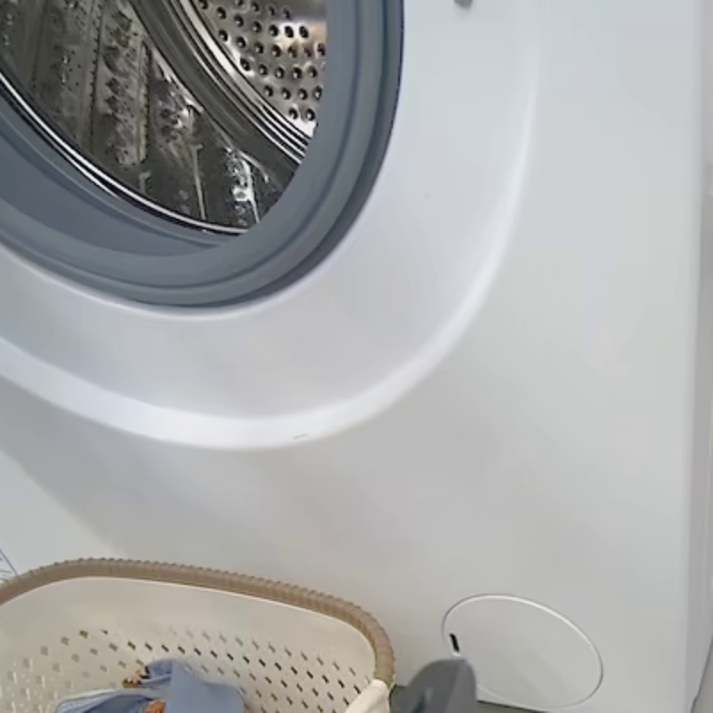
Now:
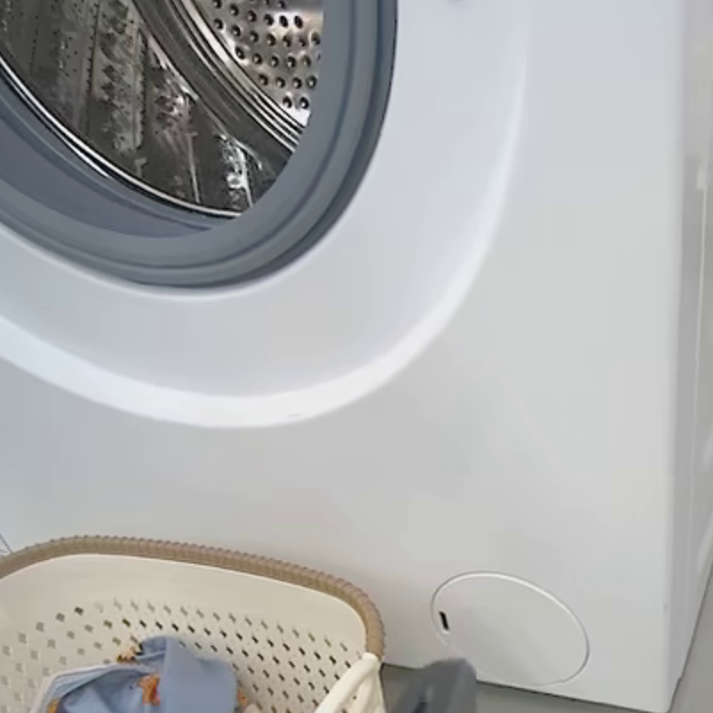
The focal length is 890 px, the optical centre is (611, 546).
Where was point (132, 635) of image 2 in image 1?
[138, 658]
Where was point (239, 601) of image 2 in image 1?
[246, 624]
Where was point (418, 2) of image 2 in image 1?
[424, 12]
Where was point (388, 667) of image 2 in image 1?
[397, 691]
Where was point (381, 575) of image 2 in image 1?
[390, 597]
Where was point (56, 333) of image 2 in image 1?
[58, 353]
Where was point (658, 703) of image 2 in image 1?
out of view
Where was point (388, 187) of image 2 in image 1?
[396, 202]
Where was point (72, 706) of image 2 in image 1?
out of view
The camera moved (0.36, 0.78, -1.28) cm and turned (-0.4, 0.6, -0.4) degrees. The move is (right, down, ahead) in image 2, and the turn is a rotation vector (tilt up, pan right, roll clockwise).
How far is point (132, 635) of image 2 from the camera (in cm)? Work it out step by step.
Same point in image 1: (138, 658)
Lens distortion: small
Corrected for the turn = (138, 658) rotated by (0.4, -0.6, 0.4) degrees = (126, 649)
Disparity in y = 649 - 635 = 14 px
Pixels from centre = 649 - 546 = 103 px
Depth = (focal length * move down - pixels from centre * move ahead) / disparity = (890 * 0.78 - 103 * (-1.28)) / 14 = (694.2 - (-131.84)) / 14 = 826.04 / 14 = 59.0 cm
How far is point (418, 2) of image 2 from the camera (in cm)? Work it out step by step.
Same point in image 1: (424, 12)
Lens distortion: too large to triangulate
Depth ≈ 34.4 cm
